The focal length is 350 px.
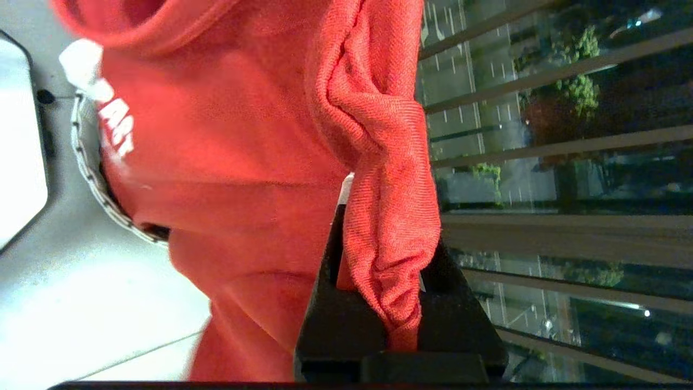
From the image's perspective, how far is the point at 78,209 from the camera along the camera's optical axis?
60.7 centimetres

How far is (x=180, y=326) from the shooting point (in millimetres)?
720

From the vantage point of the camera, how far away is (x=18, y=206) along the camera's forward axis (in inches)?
20.12

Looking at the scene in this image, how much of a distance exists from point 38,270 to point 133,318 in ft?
0.579

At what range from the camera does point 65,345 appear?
0.604 metres

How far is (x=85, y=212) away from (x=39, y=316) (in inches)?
7.23

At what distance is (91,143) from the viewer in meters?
0.526

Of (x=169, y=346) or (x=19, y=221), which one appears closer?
(x=19, y=221)

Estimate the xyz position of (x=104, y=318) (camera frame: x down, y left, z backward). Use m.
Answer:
(0.227, 0.449, -0.635)

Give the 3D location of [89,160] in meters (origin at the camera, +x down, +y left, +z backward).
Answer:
(-0.050, 0.381, -0.508)

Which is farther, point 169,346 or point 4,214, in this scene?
point 169,346

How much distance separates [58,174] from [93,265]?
168 mm

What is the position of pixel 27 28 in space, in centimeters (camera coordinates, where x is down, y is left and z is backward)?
(-31.4, 60.8, -65.6)

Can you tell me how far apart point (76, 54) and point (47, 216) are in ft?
0.935

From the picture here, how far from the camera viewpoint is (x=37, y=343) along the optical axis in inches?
22.96

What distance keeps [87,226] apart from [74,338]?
0.655 ft

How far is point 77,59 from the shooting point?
0.467 m

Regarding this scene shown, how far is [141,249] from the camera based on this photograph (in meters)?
0.672

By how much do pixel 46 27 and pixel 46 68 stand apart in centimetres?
8.9

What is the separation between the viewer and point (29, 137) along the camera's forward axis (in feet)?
1.685
